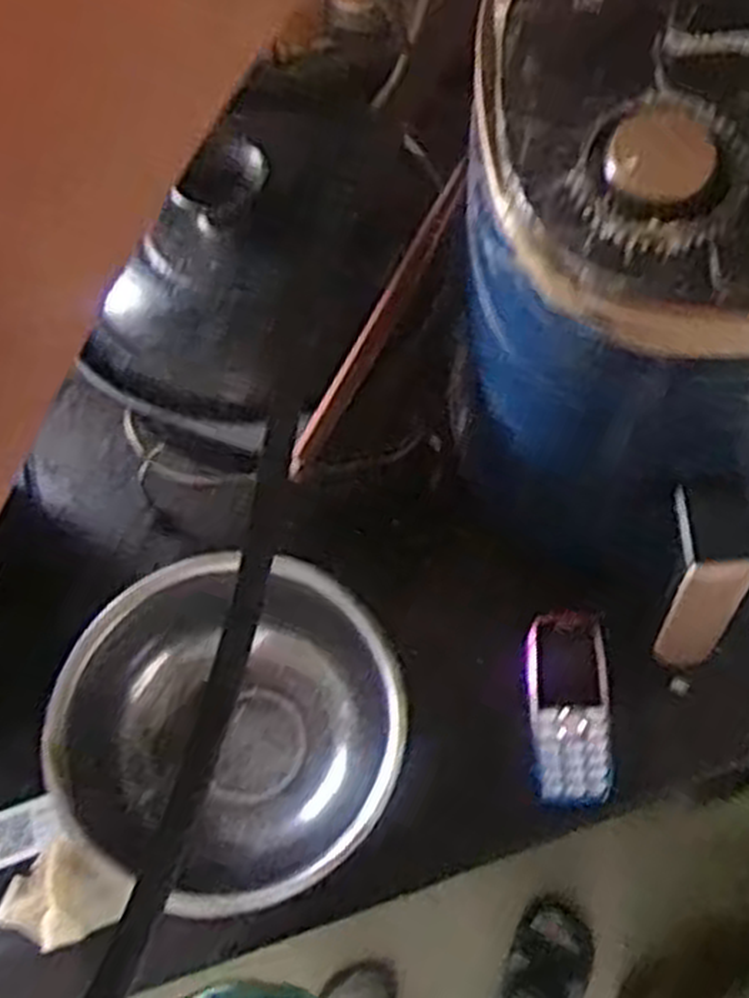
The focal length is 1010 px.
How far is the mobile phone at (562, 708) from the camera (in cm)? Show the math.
Edge pixels: (560, 611), (579, 807)
Actual span across the line of sight ≈ 11.3 cm
Span in the image = √((579 − 560)² + (807 − 611)²) = 197 px
Depth = focal length × actual span / span in the image = 1010 × 11.3 / 197 = 57.9 cm
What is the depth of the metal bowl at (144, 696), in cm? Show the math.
Edge pixels: (40, 734), (406, 734)
Actual span across the line of sight ≈ 20.2 cm
Span in the image = 406 − 40 = 366 px
Depth = focal length × actual span / span in the image = 1010 × 20.2 / 366 = 55.7 cm
